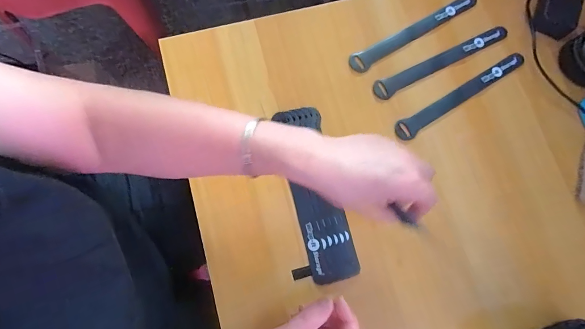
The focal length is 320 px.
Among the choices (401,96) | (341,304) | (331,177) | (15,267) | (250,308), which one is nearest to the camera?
(15,267)

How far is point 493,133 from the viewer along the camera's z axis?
1.373 feet

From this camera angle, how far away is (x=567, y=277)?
0.384 metres

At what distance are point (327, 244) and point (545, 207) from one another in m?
0.289

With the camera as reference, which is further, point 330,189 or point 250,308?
point 250,308

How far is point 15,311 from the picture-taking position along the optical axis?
18.6 cm

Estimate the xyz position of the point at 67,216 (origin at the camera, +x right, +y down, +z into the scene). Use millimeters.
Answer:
(-146, 34, 208)

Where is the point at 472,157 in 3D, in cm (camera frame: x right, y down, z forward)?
(23.3, -0.9, 41.7)

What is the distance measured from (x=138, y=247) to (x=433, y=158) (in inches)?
15.08

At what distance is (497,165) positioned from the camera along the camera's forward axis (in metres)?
0.419

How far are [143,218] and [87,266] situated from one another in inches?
7.76

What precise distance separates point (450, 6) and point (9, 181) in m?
0.510

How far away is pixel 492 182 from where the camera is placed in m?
0.420

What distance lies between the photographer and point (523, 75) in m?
0.428

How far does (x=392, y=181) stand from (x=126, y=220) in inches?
12.55

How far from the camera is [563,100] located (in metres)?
0.426

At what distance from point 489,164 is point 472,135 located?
4.5 cm

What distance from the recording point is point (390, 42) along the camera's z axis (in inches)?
16.70

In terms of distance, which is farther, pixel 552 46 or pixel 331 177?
pixel 552 46

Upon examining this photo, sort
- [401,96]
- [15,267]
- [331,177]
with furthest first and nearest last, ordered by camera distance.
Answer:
[401,96], [331,177], [15,267]

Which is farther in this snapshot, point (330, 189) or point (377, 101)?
point (377, 101)

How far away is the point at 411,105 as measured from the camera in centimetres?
40.5

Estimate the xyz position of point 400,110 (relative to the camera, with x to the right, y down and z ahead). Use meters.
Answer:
(0.135, -0.067, 0.402)
